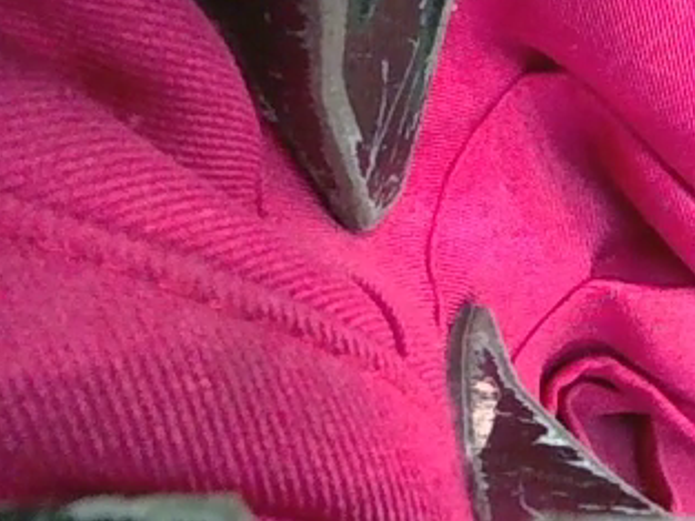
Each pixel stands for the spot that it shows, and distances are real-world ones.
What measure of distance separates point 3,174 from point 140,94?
0.035 ft

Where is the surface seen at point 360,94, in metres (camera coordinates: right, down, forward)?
(0.001, -0.014, 0.078)

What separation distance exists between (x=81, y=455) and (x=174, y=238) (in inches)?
0.60

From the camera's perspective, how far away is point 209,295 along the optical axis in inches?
2.57

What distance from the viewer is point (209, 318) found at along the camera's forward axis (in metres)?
0.07

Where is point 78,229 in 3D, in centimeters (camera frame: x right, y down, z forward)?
(-1.7, -0.2, 6.3)

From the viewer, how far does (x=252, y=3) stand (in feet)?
0.21

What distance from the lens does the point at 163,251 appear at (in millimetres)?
65

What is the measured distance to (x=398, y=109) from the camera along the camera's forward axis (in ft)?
0.29

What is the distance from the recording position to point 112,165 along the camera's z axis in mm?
64

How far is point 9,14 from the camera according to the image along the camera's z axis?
0.203ft

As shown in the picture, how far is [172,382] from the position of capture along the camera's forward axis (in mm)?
61

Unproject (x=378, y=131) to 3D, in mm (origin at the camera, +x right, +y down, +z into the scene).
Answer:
(3, -12, 86)

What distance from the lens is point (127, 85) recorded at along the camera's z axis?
66 mm
